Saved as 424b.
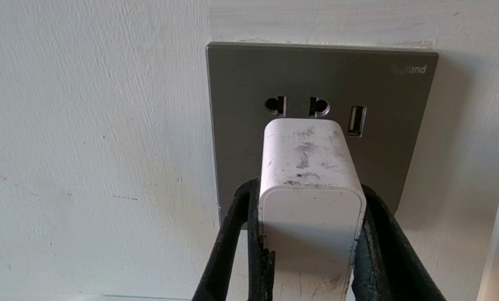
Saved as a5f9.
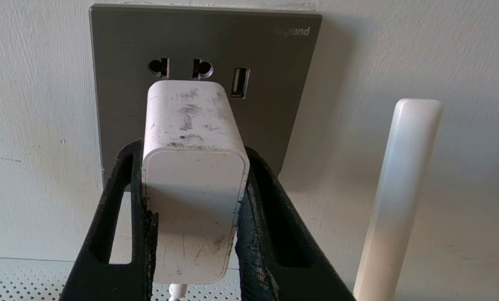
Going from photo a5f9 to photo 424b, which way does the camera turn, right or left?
left
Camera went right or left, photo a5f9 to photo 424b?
left
